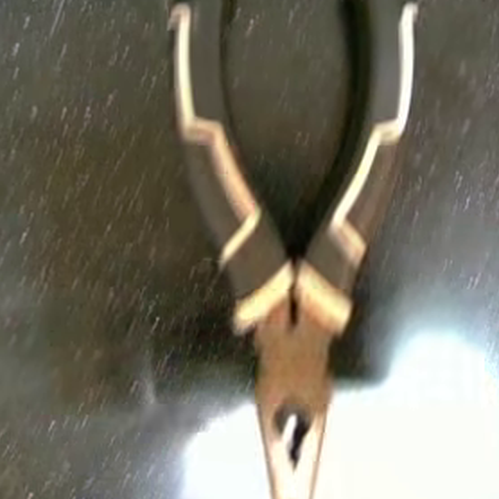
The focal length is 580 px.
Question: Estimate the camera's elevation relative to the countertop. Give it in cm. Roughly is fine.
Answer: The lens's height over the countertop is 15 cm.

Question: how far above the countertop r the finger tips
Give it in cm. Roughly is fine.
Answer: The fingertips are 6 cm off the countertop.

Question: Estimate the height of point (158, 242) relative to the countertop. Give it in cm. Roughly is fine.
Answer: Measured up from the countertop, point (158, 242) is at 0 cm.

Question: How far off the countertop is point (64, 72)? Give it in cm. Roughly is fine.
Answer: Measured up from the countertop, point (64, 72) is at 0 cm.

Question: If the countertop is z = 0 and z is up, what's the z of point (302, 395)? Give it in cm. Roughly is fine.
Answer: Measured up from the countertop, point (302, 395) is at 2 cm.

